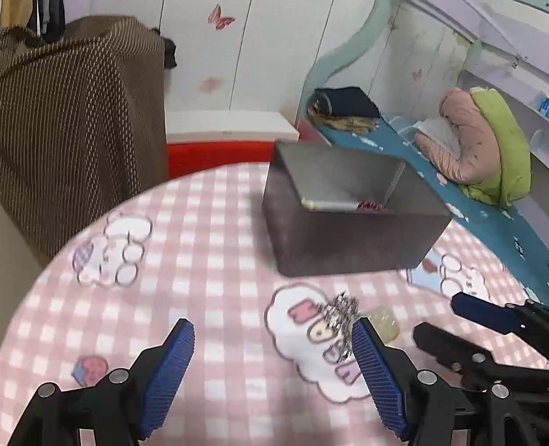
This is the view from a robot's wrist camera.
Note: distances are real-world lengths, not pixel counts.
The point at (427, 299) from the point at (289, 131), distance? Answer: approx 1.158 m
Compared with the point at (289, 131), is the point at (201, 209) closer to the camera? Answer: yes
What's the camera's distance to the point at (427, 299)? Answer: Its depth is about 0.217 m.
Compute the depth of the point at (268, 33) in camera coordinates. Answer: 1.139 m.
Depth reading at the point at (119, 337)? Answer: Depth: 0.145 m.
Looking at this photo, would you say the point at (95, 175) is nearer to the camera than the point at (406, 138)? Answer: yes
